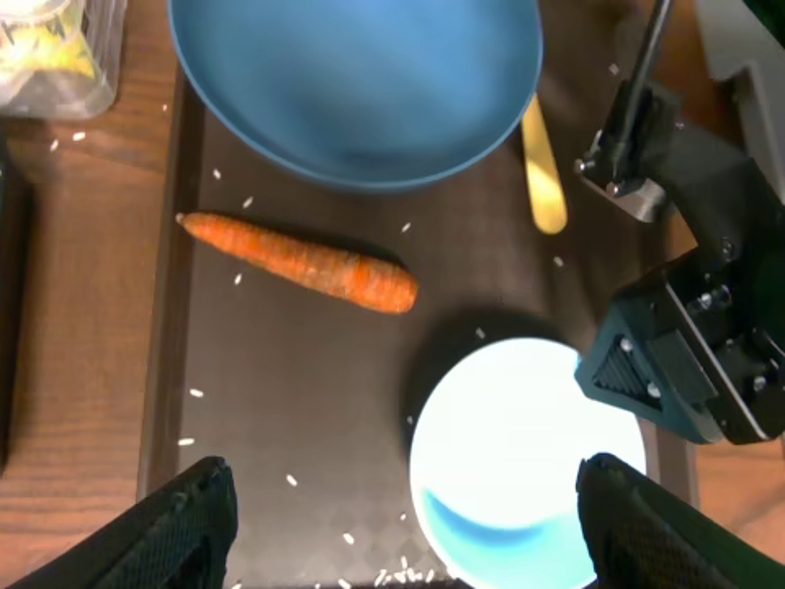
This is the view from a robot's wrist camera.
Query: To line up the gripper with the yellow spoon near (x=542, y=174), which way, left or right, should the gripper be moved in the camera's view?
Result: right
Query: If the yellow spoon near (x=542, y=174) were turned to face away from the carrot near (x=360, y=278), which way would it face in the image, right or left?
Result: right
